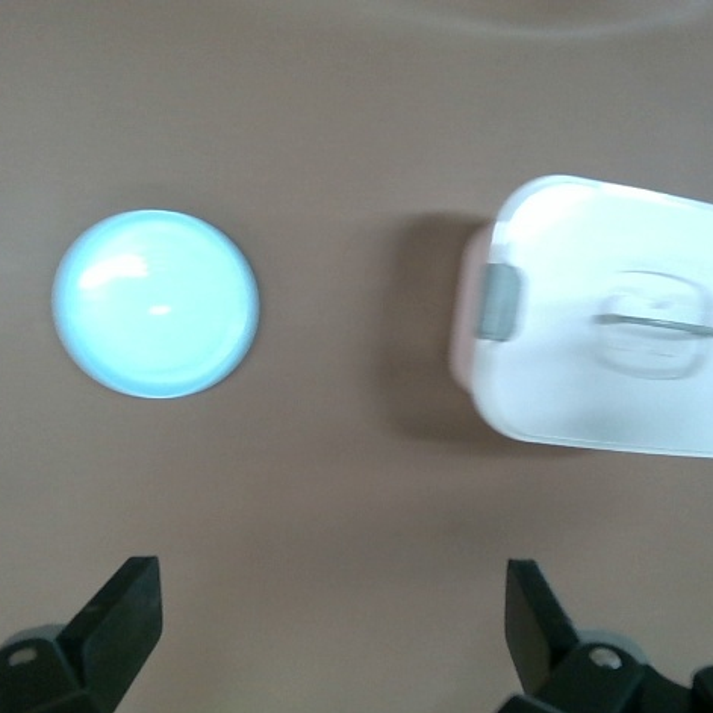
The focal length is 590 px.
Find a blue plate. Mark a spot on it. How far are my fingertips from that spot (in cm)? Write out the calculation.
Where the fingertips would meet: at (332, 591), depth ≈ 16.4 cm
Blue plate: at (155, 291), depth ≈ 58.8 cm
Forward = object depth − fingertip depth = 58.8 − 16.4 = 42.4 cm
Right of the fingertips ≈ -20.5 cm
Down from the fingertips ≈ -14.1 cm
Distance = √(forward² + right² + down²) = √(42.4² + (-20.5)² + (-14.1)²) = 49.2 cm
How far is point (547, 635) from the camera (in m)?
0.116
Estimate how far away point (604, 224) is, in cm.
52.0
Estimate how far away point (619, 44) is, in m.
0.663
